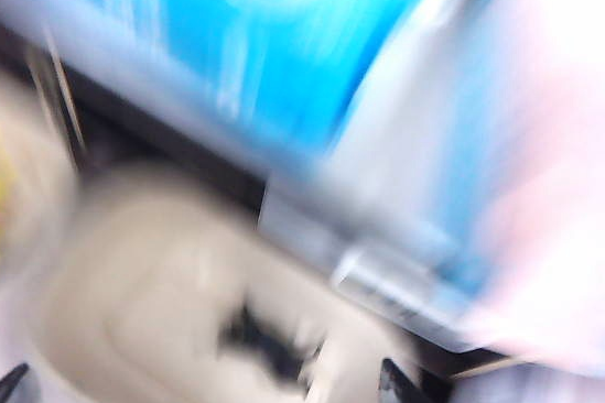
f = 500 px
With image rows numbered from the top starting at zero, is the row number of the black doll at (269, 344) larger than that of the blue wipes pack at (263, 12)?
yes
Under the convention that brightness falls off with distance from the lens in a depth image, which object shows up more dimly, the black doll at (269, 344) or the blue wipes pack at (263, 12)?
the black doll
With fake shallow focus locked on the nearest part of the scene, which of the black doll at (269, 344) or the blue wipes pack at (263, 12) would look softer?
the black doll
